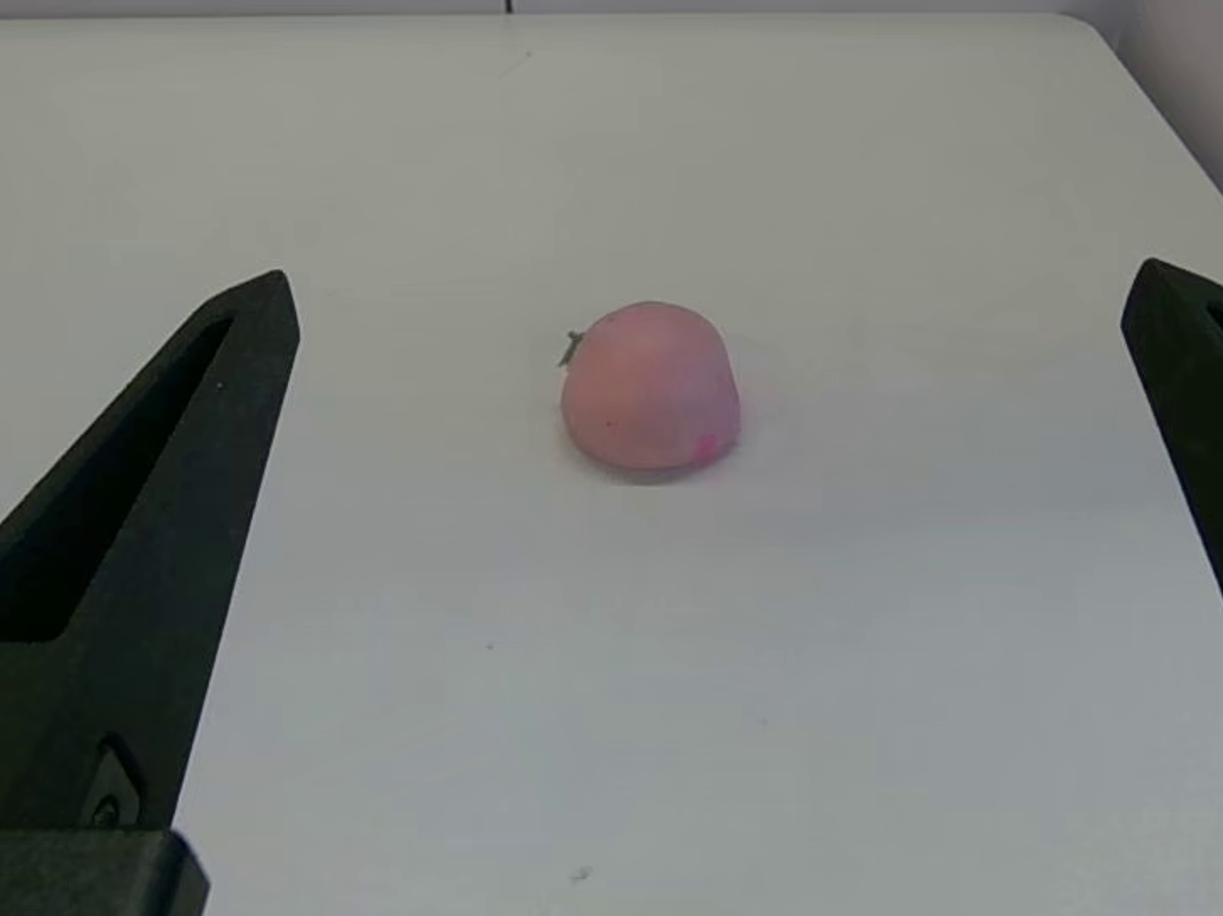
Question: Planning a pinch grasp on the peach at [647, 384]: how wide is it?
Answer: I'd say 5.8 centimetres.

